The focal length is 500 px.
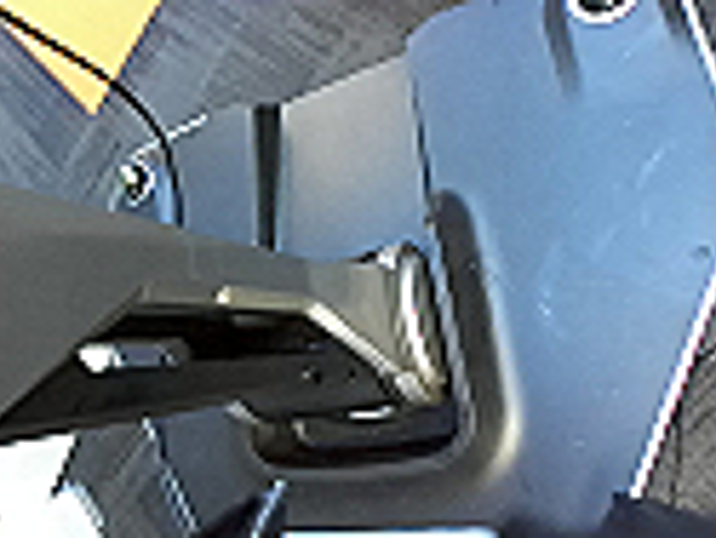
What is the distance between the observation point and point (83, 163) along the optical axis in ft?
3.563

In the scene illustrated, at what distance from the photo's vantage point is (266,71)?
91.8cm

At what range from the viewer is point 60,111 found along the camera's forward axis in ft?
3.758

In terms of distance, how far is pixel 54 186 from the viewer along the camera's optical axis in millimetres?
1122

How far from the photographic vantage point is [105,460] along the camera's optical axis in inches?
36.96

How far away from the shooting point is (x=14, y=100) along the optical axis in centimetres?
122.5

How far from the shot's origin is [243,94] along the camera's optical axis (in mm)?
936

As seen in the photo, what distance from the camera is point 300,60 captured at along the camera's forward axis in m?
0.889

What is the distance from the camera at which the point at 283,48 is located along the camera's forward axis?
0.909 metres

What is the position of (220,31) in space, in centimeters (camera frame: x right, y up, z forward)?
(-26.8, 46.5, 98.0)

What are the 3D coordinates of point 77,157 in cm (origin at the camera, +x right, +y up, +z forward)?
(-61.5, 24.5, 109.8)

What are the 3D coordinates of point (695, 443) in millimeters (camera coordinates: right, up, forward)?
(393, -203, 576)
